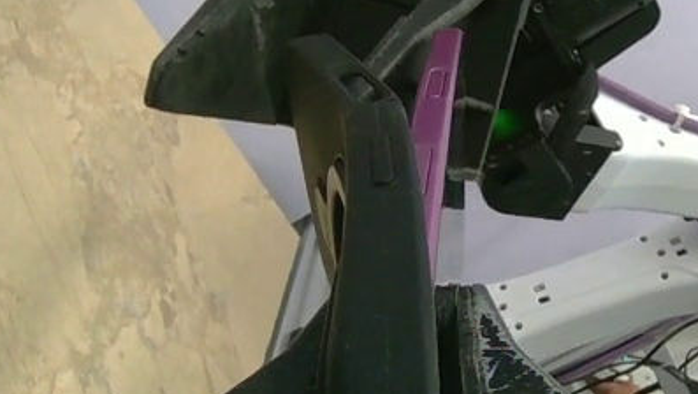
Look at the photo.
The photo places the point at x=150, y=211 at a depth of 56.8cm.
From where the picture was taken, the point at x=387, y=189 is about 11.2cm away.
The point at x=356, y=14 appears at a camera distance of 25.4cm.
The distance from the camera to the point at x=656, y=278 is 50.3cm.
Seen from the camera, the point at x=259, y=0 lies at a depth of 22.7cm.
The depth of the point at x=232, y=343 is 58.4cm.
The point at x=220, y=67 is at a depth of 21.9cm.
